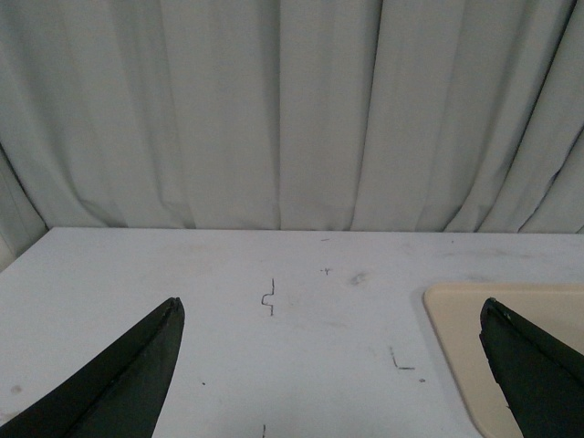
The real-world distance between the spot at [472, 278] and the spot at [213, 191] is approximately 40 cm.
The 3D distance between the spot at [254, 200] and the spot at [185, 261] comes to 14 cm.
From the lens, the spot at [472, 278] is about 51 cm away.
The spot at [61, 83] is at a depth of 48 cm.
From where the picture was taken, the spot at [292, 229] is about 61 cm away.
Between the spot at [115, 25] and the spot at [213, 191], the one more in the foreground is the spot at [115, 25].
